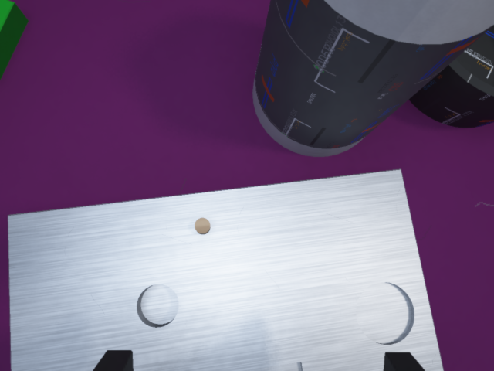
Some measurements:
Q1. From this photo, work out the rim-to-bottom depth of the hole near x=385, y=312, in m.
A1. 0.003m

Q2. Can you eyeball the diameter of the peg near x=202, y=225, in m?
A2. 0.007m

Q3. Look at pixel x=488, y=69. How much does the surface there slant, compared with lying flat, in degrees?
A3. 0°

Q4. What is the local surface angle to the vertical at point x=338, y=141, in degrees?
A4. 0°

